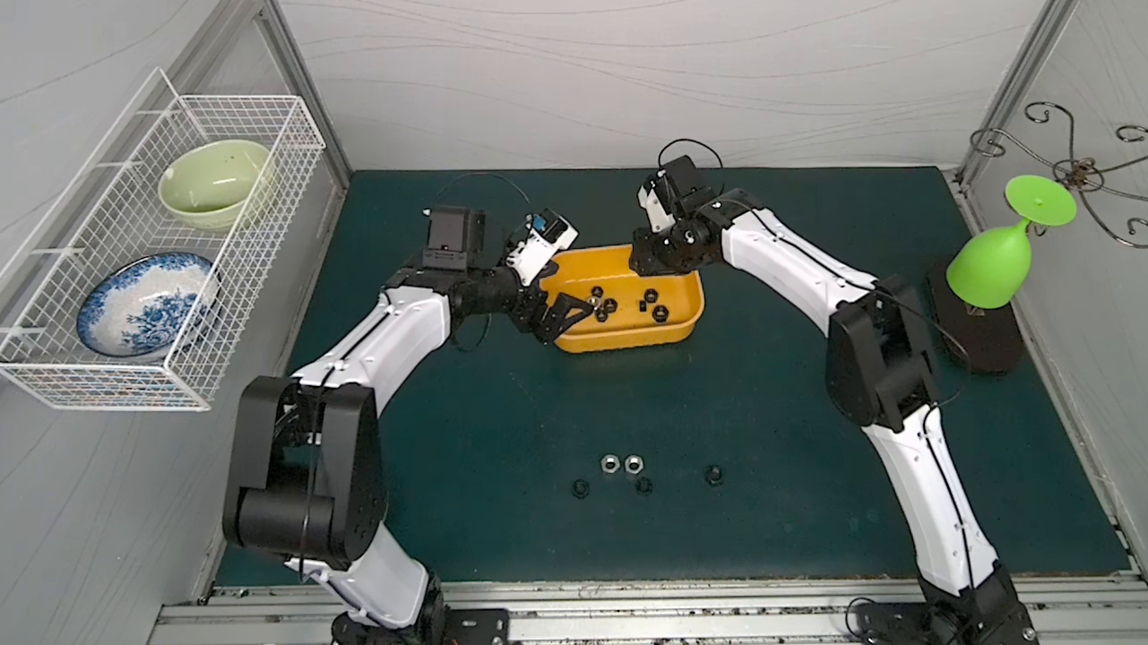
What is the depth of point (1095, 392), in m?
0.946
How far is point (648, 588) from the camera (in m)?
0.818
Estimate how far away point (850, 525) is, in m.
0.839
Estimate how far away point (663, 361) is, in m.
0.998
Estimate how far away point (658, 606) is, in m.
0.785
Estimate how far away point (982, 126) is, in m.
1.179
